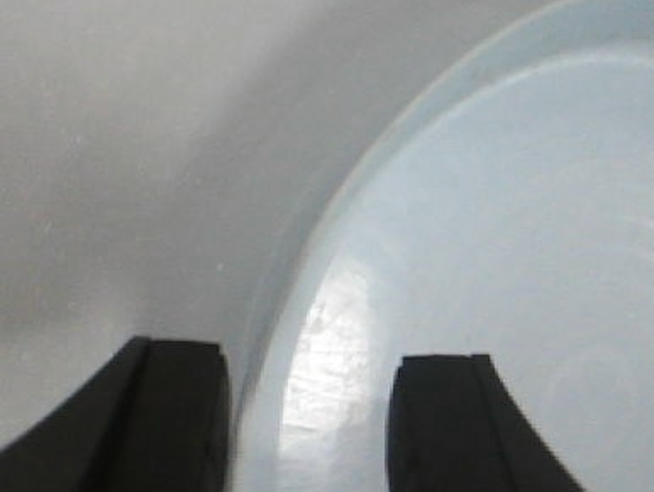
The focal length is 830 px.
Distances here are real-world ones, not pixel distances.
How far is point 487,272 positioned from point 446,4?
55 mm

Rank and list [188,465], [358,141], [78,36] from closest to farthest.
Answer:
1. [188,465]
2. [78,36]
3. [358,141]

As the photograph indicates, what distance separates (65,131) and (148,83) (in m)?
0.016

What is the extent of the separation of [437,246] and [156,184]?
0.191 ft

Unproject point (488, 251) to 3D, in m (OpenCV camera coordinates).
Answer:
(0.034, 0.001, 0.173)

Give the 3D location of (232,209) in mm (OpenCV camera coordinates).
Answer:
(-17, -7, 149)

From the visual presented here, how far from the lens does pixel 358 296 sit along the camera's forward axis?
16.2 centimetres

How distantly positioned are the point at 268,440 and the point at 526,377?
0.060 m

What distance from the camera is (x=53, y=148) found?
135 mm

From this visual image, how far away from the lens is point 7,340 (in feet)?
0.453

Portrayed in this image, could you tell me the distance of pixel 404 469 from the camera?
0.097 metres

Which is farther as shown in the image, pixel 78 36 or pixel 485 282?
pixel 485 282

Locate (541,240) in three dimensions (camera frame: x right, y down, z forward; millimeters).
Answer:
(46, -1, 178)

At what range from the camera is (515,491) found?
0.287 feet

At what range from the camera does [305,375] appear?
0.161 metres

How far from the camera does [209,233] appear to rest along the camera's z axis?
0.148 m

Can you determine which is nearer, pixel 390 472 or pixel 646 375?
pixel 390 472

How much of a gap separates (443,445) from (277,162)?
0.234 ft

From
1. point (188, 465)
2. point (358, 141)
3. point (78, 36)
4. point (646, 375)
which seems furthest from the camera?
point (646, 375)

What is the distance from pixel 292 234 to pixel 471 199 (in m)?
0.039

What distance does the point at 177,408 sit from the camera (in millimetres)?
100

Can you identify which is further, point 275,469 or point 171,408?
point 275,469

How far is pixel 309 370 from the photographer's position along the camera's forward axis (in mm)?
161
